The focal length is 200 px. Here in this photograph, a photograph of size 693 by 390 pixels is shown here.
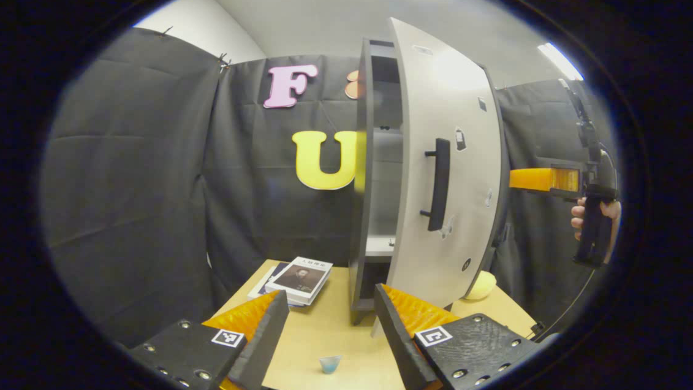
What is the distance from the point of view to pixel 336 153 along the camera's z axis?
946 millimetres

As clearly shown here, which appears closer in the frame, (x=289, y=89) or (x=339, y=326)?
(x=339, y=326)

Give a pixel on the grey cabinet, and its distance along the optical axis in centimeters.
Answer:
(366, 175), 43.3 centimeters

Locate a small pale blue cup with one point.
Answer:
(330, 363)

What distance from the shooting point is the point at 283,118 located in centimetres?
91.1

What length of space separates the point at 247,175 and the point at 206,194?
277mm

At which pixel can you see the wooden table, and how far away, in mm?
[312,334], 472 mm

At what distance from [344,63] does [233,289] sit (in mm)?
1731

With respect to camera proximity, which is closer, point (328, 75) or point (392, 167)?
point (392, 167)

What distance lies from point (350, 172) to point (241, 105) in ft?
2.454

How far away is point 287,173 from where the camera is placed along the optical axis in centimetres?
93.0

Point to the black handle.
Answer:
(437, 184)

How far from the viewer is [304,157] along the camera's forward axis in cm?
93.4

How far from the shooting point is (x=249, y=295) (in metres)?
0.576

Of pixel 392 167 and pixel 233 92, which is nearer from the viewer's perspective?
pixel 392 167

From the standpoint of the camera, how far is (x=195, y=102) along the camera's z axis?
2.346ft

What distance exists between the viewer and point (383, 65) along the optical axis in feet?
1.603

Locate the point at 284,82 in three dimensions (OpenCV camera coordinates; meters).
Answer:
(-0.331, -0.721, 0.889)

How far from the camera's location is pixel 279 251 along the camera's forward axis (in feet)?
3.178

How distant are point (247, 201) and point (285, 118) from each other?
1.753ft

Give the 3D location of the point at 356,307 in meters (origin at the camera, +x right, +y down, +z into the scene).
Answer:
(0.036, 0.368, 0.479)
